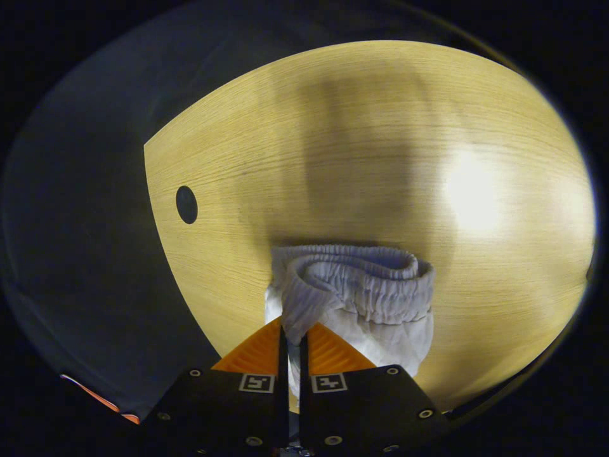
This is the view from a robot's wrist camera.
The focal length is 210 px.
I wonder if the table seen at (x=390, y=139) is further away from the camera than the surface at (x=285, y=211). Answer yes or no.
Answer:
no
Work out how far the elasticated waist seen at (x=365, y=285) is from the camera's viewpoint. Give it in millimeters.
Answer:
About 132 mm from the camera.
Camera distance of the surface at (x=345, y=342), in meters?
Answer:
The surface at (x=345, y=342) sits about 0.100 m away.
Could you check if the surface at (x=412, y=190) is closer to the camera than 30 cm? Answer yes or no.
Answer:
yes
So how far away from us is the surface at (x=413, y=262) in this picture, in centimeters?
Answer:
It's roughly 12.7 cm from the lens.
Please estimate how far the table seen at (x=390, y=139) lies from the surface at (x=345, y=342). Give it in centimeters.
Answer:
About 15.4 cm apart.
